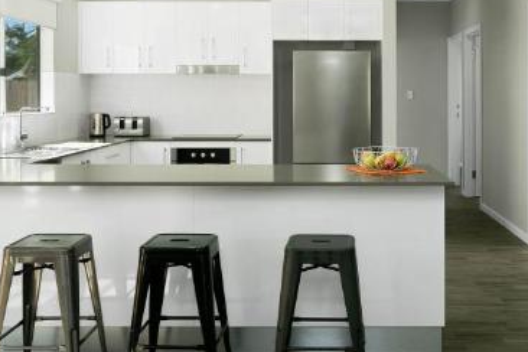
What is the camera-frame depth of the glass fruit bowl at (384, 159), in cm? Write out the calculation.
Edges: (353, 158), (416, 160)
Actual size parallel to the image plane ≈ 32.6 cm
Apparent size = √((416 - 353)² + (160 - 158)²) = 63 px
Focal length ≈ 720 px
Distance from the camera = focal length · actual size / apparent size = 720 · 32.6 / 63 = 372.6 cm
